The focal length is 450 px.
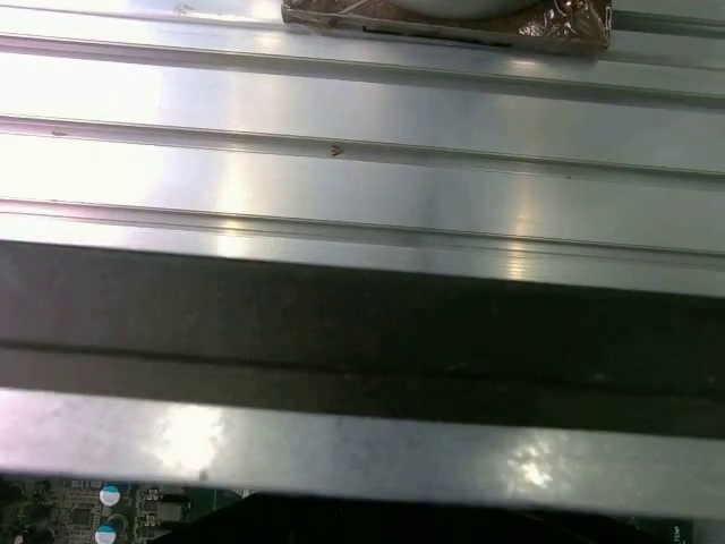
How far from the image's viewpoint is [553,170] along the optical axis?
0.22 m

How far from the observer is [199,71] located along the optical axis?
0.22 m

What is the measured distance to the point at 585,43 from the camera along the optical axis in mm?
212

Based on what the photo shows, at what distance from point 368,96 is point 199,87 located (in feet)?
0.27

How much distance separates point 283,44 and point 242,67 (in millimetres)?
23

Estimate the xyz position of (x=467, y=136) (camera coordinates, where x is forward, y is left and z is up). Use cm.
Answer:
(21.8, -5.2, 6.8)

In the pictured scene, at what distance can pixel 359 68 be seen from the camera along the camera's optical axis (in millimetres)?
221

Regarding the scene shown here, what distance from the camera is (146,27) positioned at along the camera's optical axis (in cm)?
21.9

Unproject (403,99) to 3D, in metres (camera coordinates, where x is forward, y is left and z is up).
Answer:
(0.219, -0.022, 0.087)

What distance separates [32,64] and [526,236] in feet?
0.83

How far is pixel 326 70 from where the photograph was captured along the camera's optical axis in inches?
8.66

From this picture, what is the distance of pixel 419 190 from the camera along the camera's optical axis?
8.59 inches

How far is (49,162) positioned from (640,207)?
0.29 meters

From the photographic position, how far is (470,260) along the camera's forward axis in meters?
0.22

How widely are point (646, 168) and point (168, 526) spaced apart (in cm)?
26.5

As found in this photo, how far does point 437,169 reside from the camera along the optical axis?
218 mm

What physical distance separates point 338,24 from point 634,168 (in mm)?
160

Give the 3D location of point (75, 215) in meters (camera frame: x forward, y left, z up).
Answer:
(0.213, 0.136, 0.029)
